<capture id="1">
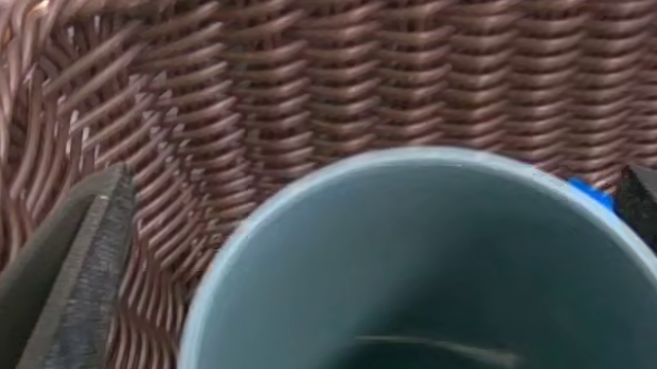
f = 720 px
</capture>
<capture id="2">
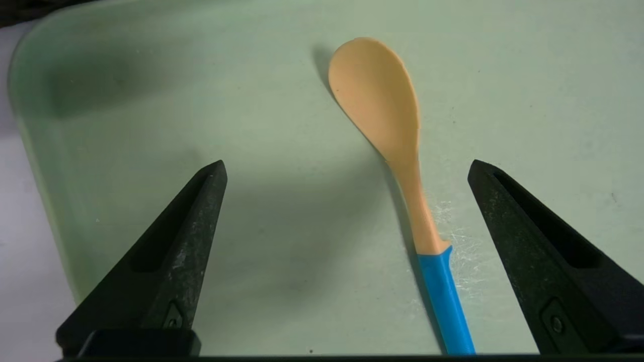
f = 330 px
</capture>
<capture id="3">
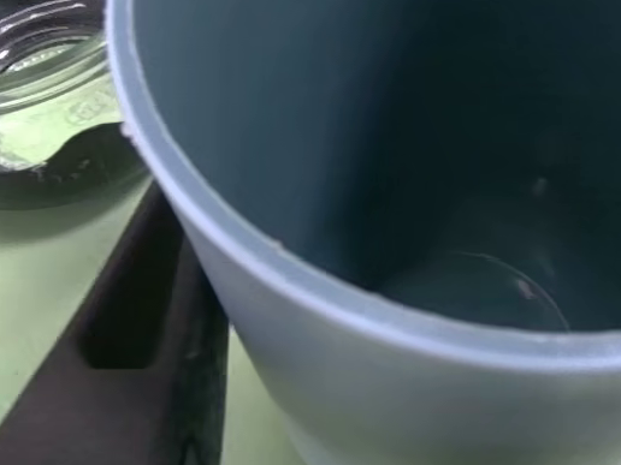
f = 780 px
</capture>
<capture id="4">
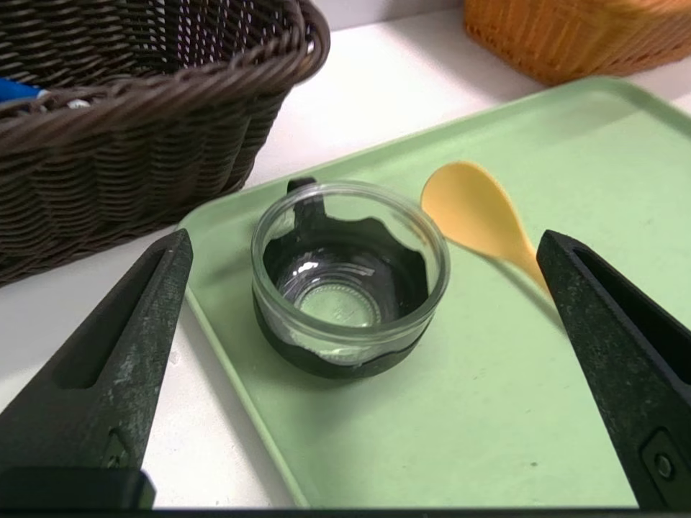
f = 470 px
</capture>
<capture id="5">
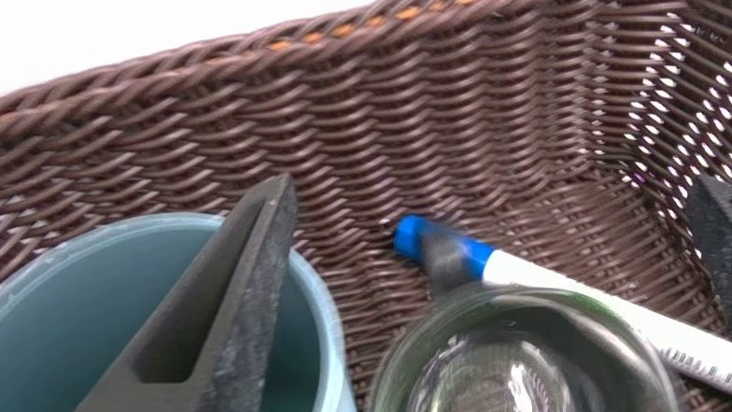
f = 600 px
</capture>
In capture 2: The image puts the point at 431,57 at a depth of 6 in.
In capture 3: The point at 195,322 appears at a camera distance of 3 in.
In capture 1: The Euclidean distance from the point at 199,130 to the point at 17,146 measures 2 in.
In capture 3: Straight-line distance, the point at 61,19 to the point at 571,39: 5 in.
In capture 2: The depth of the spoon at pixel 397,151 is 6 in.
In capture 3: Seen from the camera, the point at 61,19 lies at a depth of 8 in.
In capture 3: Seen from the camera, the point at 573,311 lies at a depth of 5 in.
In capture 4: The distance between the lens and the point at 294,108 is 13 in.
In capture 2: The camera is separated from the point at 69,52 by 6 in.
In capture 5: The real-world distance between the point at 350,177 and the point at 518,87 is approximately 3 in.
